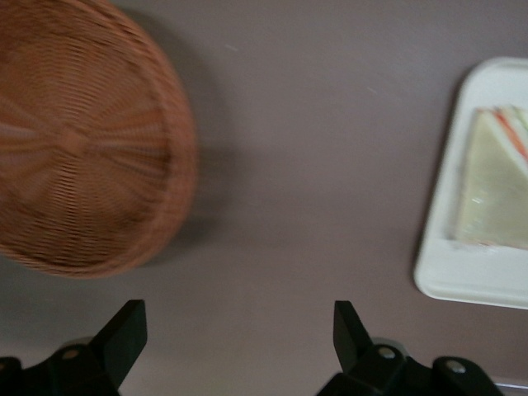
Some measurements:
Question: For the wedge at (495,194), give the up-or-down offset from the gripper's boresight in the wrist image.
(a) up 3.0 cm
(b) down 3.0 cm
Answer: a

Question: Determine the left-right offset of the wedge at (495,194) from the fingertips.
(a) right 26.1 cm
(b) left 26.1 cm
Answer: a

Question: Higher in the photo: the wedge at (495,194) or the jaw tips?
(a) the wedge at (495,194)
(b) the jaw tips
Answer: a

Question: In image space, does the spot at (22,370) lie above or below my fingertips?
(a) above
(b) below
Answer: b

